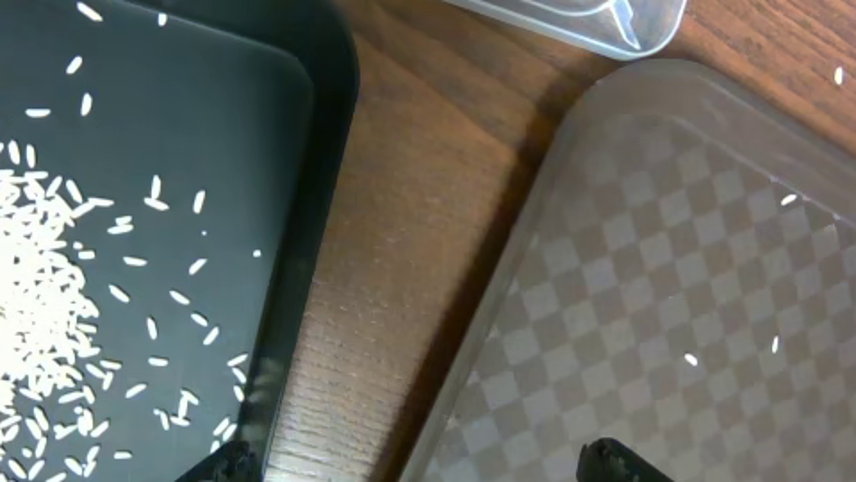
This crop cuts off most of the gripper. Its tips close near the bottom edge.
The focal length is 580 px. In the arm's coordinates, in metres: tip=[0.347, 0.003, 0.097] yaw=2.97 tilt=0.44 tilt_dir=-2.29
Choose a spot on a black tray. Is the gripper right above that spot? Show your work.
Black tray: at (223, 88)
Where the gripper would land: (340, 335)
Gap right in the picture ≈ -0.036 m
Gap up in the picture ≈ 0.080 m
Picture right, in the arm's axes = (cos(yaw), sin(yaw)) = (cos(2.97), sin(2.97)) = (-0.985, 0.171)
Picture up, in the arm's axes = (-sin(yaw), cos(yaw)) = (-0.171, -0.985)
Move = gap right · picture right + gap up · picture up = -0.036 · (-0.985, 0.171) + 0.080 · (-0.171, -0.985) = (0.022, -0.085) m
New position = tip + move = (0.347, 0.003) + (0.022, -0.085) = (0.369, -0.082) m
Distance to move = √(0.022² + (-0.085)²) = 0.088 m
Lined up (within 0.02 m)? 0.088 ≥ 0.02, so no
